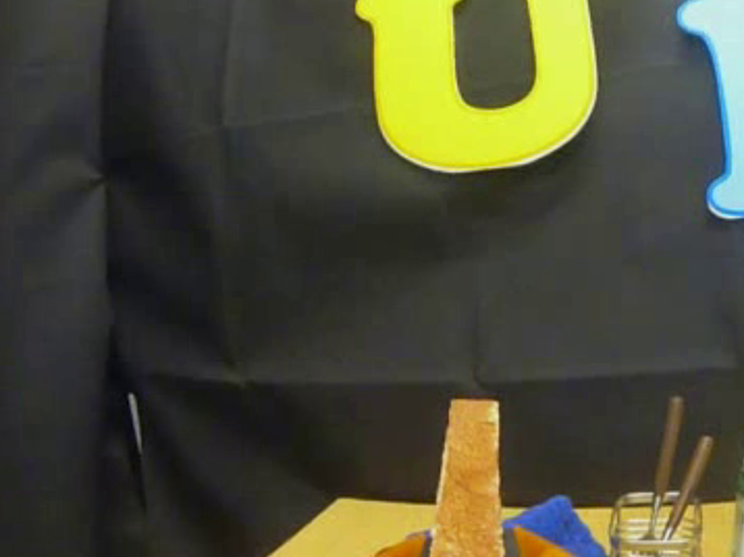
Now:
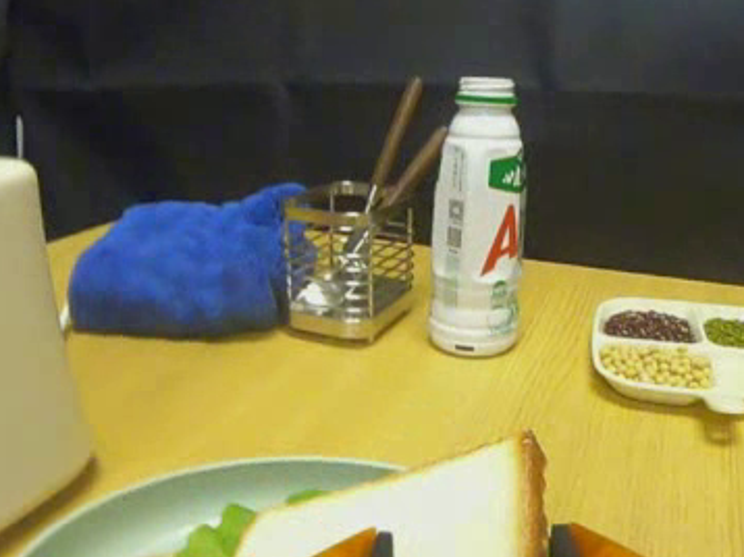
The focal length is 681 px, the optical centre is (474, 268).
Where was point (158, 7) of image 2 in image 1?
[313, 292]
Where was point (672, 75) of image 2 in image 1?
out of view
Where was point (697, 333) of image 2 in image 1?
out of view
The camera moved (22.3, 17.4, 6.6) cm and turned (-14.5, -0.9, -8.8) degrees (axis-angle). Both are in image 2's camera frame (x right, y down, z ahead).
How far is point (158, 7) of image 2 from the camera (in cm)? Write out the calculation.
Match in image 1: (313, 292)
Lens distortion: too large to triangulate
Depth by eye ~ 72.7 cm
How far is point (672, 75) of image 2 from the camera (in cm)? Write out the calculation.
Match in image 1: out of view, so can't triangulate
Depth by eye ~ 59.6 cm
